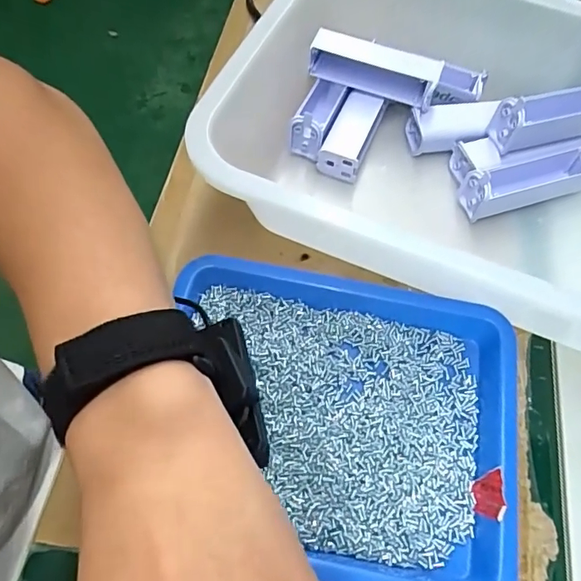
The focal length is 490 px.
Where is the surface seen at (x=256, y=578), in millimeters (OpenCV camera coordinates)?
(-10, 84, 141)

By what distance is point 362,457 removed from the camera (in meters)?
0.284

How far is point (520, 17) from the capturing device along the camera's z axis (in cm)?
39.4

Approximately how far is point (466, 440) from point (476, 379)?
0.040 meters

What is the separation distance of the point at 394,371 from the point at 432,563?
111mm

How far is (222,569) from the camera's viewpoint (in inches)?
5.48

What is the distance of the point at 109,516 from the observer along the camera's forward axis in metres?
0.151

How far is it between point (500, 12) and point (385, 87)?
4.33 inches

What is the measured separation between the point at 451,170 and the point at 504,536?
27.1 centimetres

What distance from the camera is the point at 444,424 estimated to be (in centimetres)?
30.0

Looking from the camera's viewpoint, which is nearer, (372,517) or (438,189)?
(372,517)

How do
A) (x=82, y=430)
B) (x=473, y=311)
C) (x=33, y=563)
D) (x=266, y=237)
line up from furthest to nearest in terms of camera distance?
(x=266, y=237)
(x=473, y=311)
(x=33, y=563)
(x=82, y=430)

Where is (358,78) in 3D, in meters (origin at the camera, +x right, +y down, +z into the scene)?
(0.054, -0.167, 0.391)

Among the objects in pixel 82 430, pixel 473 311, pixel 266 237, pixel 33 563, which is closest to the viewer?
pixel 82 430

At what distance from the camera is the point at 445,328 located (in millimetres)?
327

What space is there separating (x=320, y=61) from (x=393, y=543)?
0.345 m

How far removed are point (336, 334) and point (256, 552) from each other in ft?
0.624

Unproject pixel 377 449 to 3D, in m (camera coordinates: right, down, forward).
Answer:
(0.052, 0.094, 0.287)

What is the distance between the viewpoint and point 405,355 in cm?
32.1

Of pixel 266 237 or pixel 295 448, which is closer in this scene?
pixel 295 448

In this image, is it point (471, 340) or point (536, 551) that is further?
point (471, 340)

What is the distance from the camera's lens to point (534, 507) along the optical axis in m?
0.284

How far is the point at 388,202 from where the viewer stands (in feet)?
1.308
